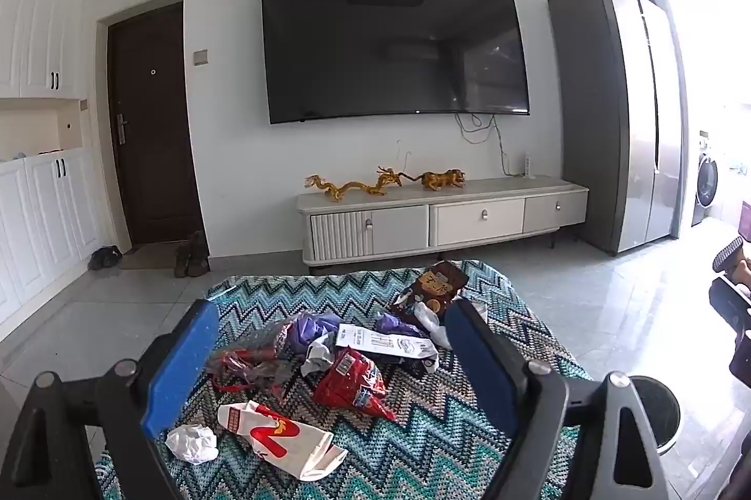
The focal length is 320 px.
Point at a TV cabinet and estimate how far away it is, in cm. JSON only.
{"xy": [441, 217], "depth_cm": 154.5}
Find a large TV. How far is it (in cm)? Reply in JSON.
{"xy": [394, 46], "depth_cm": 151.9}
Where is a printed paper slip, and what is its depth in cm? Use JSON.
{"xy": [384, 340], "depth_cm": 38.0}
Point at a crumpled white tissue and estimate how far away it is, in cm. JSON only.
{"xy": [192, 443], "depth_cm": 23.6}
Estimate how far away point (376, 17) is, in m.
1.469
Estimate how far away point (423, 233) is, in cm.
155.1
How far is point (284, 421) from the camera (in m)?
0.274
